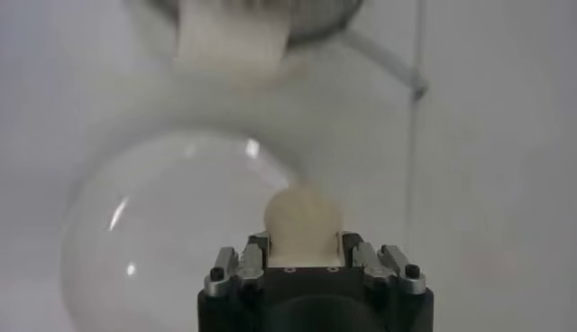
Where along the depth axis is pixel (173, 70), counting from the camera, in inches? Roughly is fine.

15 inches

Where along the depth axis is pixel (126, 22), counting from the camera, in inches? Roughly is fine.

15 inches

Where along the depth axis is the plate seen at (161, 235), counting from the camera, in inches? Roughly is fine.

15 inches

